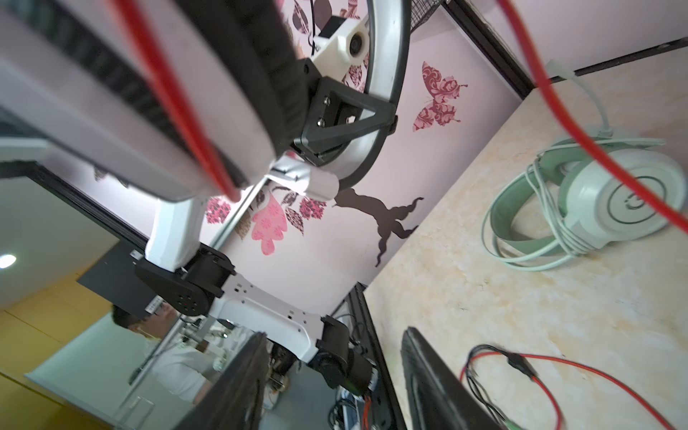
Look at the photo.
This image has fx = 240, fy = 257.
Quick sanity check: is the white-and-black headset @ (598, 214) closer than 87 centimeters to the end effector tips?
Yep
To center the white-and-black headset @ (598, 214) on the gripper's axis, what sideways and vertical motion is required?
30.2 centimeters to the right; 4.5 centimeters down
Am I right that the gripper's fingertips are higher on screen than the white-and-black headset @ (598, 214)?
Nope
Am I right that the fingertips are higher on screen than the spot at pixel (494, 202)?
Nope
